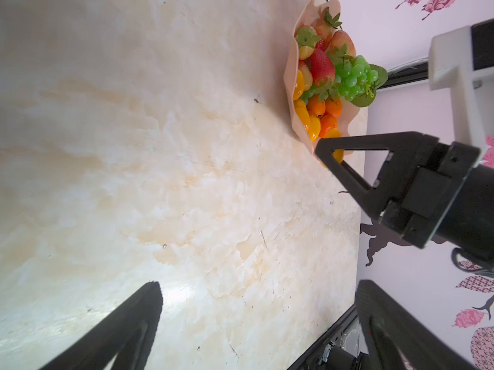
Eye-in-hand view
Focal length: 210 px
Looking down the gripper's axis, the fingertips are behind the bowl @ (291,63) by 9.1in.
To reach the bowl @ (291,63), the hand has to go right.
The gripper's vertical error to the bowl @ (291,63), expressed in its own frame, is 3.5in up.
